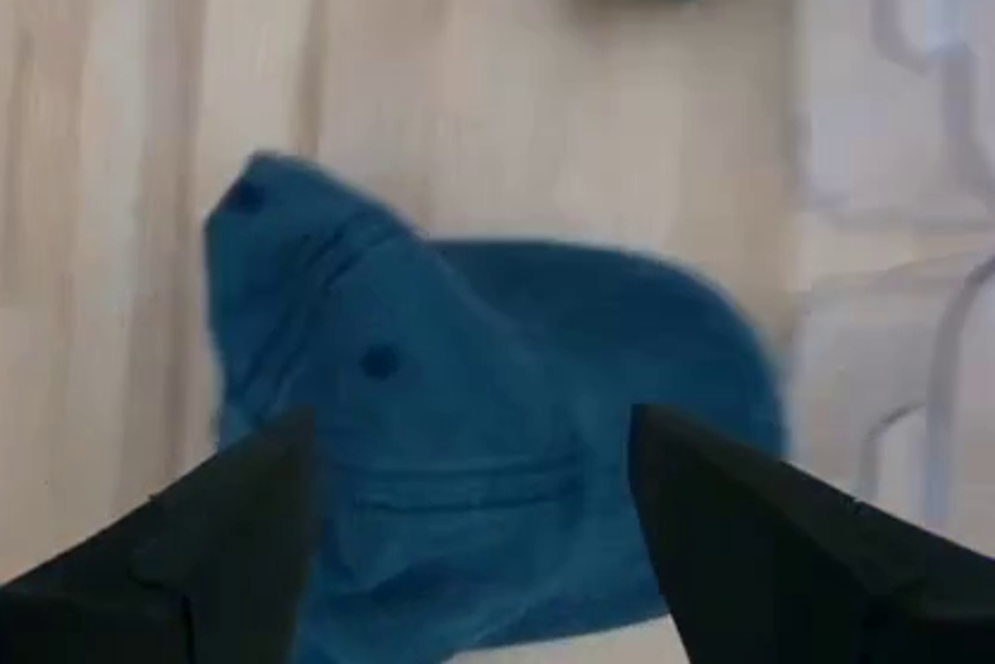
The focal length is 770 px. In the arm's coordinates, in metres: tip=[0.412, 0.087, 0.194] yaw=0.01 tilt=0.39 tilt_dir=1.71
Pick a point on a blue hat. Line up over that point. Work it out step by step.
Blue hat: pixel (473, 354)
Spot straight below the gripper: (455, 376)
Offset right in the picture ~ 0.005 m
Offset up in the picture ~ 0.006 m
Picture right, in the arm's axes = (cos(yaw), sin(yaw)) = (cos(0.01), sin(0.01)) = (1.000, 0.010)
Picture up, in the arm's axes = (-sin(yaw), cos(yaw)) = (-0.010, 1.000)
Move = offset right * picture right + offset up * picture up = 0.005 * (1.000, 0.010) + 0.006 * (-0.010, 1.000) = (0.005, 0.006) m
Goal = tip + move = (0.412, 0.087) + (0.005, 0.006) = (0.417, 0.093) m
Distance to move = sqrt(0.005**2 + 0.006**2) = 0.008 m
Lined up before moving (within 0.02 m)? 0.008 < 0.02, so yes
